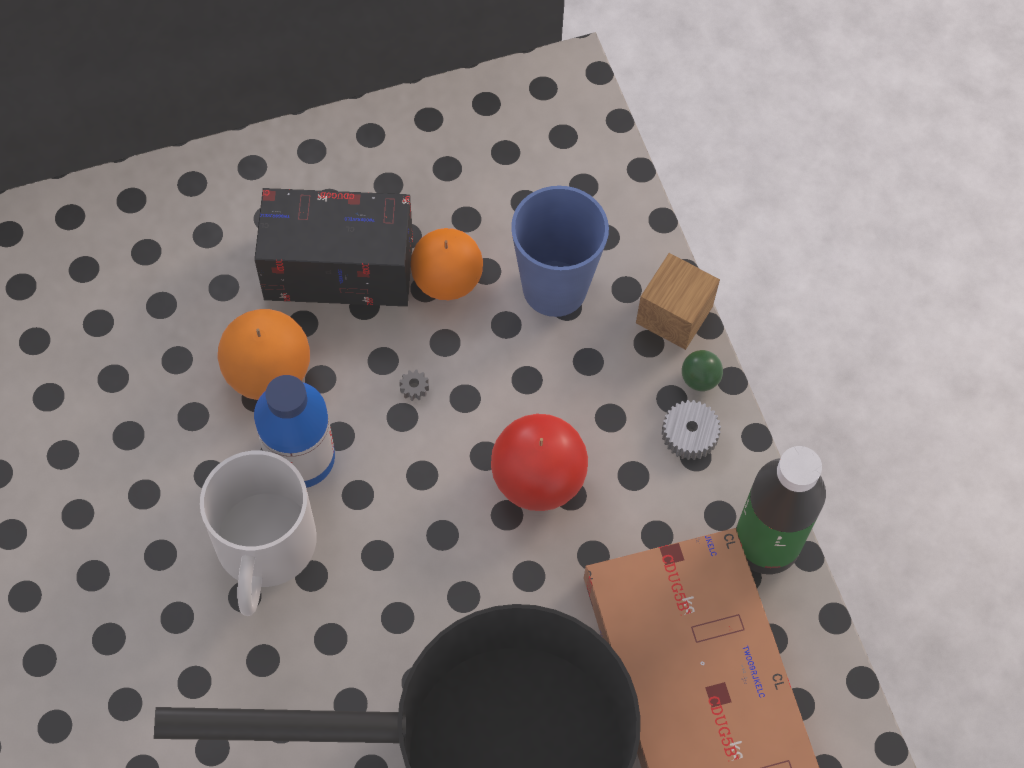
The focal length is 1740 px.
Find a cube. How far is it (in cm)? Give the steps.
Position in the image: (677, 301)
Opposite edges: (658, 334), (695, 267)
Apparent size = √((695 − 658)² + (334 − 267)²) = 77 px
Physical size ≈ 6.3 cm
Distance = focal length × physical size / apparent size = 1740 × 6.3 / 77 = 142.4 cm
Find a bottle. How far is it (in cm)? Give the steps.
Position in the image: (296, 427)
Opposite edges: (277, 454), (323, 400)
Apparent size = √((323 − 277)² + (454 − 400)²) = 71 px
Physical size ≈ 5.4 cm
Distance = focal length × physical size / apparent size = 1740 × 5.4 / 71 = 132.3 cm
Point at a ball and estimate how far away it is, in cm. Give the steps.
Position in the image: (702, 370)
Opposite edges: (681, 370), (722, 370)
Apparent size = 722 − 681 = 41 px
Physical size ≈ 3.3 cm
Distance = focal length × physical size / apparent size = 1740 × 3.3 / 41 = 140.0 cm
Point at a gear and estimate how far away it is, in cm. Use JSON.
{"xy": [414, 390], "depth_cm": 141.5}
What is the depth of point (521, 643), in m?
1.320
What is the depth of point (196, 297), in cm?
145.8
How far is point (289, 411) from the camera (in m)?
1.283
